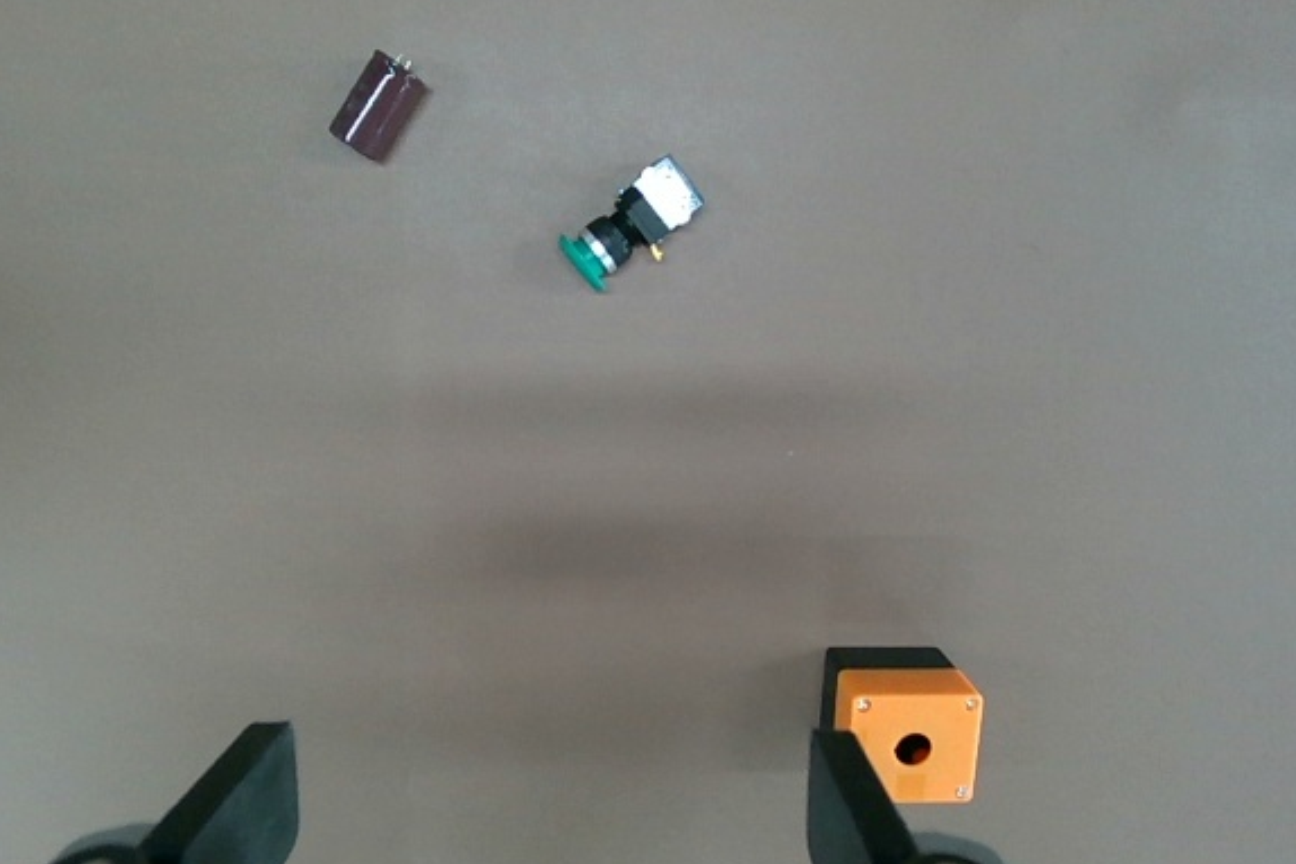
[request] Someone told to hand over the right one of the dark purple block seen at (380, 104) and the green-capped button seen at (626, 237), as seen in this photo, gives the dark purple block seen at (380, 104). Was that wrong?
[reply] yes
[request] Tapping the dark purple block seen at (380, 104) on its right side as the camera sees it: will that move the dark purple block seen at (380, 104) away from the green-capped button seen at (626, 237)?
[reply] yes
